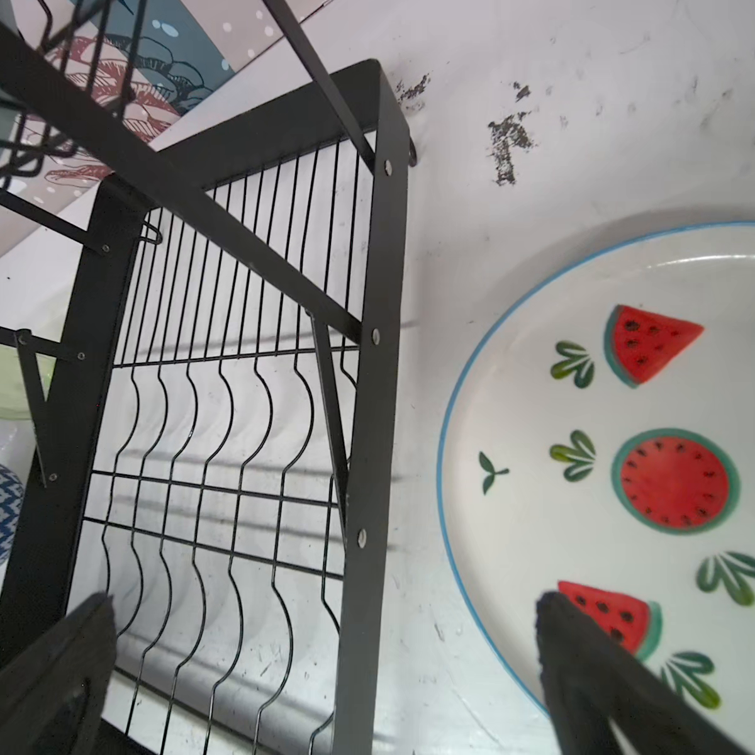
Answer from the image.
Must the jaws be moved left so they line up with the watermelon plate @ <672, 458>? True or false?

False.

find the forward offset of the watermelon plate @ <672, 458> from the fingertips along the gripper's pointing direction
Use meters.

0.080m.

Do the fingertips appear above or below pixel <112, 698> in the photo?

Above.

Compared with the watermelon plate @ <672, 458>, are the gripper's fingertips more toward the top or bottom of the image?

Bottom.

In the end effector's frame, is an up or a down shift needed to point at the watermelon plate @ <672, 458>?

Down.

